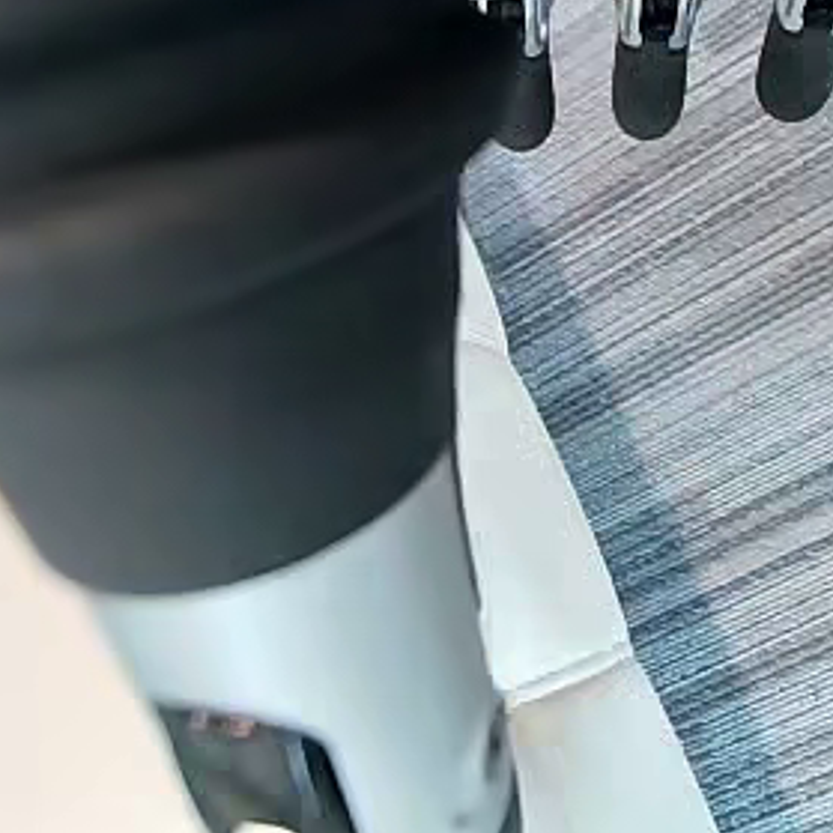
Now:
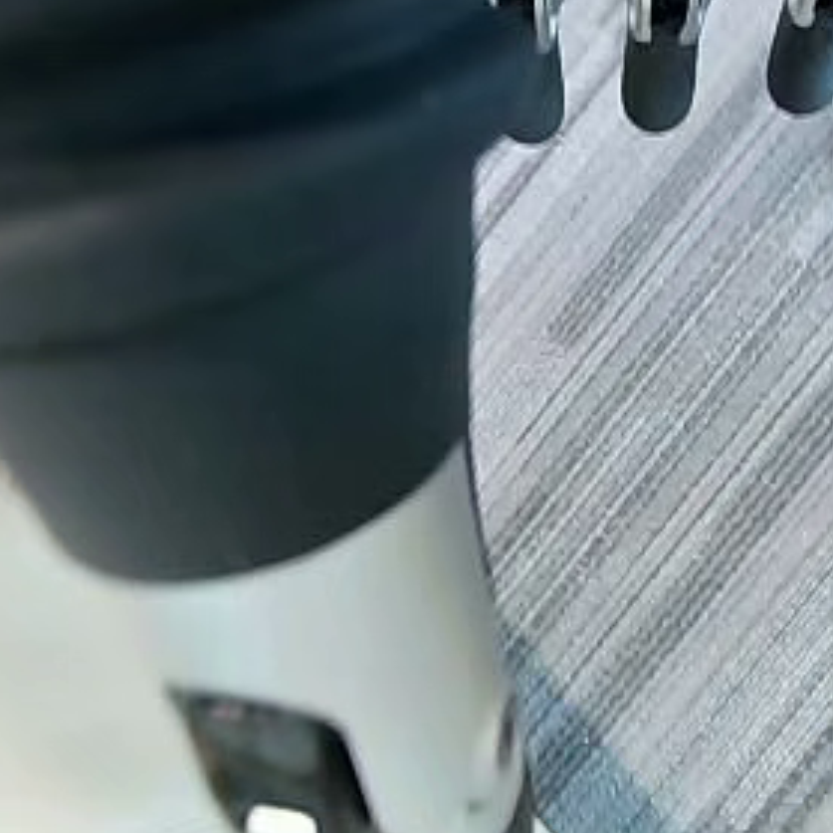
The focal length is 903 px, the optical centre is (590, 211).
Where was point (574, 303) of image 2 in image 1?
hidden
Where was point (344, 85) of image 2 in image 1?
on the gripper
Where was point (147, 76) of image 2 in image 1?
on the gripper
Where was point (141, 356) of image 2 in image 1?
on the gripper
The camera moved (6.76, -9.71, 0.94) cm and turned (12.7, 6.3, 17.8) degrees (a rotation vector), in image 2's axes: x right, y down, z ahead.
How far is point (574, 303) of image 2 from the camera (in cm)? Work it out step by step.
Same point in image 1: hidden, so can't triangulate
Depth: about 64.9 cm
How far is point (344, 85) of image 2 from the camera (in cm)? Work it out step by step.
Same point in image 1: it moves with the camera, so can't triangulate
Depth: about 5.9 cm
